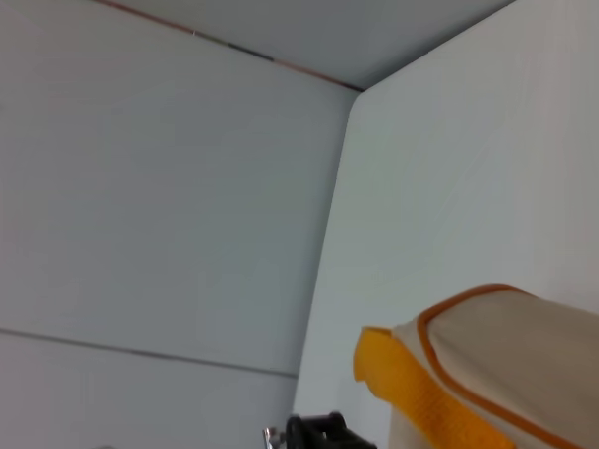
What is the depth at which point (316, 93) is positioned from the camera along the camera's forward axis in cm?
84.0

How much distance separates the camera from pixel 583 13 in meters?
0.431

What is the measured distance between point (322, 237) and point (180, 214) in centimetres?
19.8

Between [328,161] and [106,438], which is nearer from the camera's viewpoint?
[106,438]

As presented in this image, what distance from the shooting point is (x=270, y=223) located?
2.673 ft

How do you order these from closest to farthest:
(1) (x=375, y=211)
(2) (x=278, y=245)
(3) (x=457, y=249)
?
(3) (x=457, y=249) < (1) (x=375, y=211) < (2) (x=278, y=245)

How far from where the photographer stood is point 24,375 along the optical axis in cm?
71.1

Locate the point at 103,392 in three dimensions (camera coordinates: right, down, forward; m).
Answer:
(-0.238, 0.205, 0.739)

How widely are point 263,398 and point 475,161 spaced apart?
45.0 centimetres

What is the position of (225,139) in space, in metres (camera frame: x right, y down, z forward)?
(-0.098, -0.113, 0.797)

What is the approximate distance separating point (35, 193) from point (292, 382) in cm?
40.5

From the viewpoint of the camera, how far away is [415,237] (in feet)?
1.939

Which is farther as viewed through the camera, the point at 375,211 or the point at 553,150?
the point at 375,211

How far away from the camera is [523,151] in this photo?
46.2 centimetres

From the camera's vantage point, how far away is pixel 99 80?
747mm

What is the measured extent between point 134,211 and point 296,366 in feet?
0.978

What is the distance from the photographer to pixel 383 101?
74.2cm

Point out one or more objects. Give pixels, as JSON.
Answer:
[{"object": "bag", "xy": [526, 350]}]
